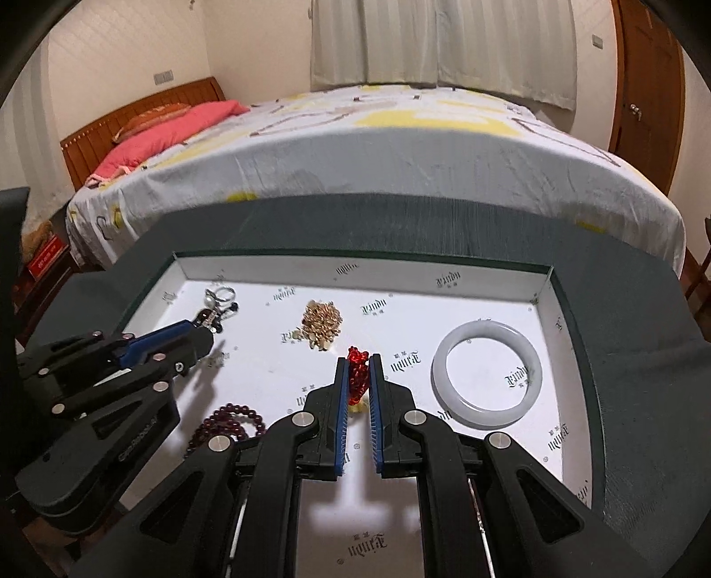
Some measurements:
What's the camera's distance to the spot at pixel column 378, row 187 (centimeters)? 35.4 centimeters
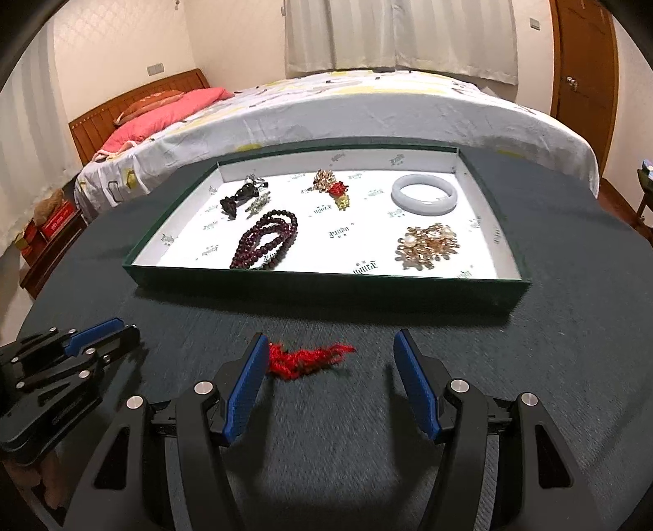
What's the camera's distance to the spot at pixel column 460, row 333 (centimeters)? 13.5 centimeters
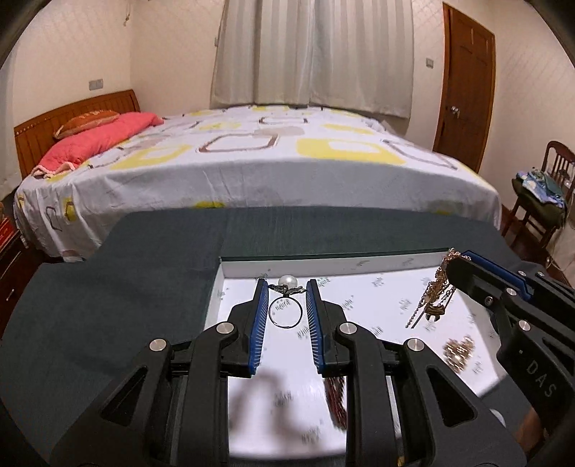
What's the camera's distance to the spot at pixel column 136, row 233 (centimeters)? 36.3 centimeters
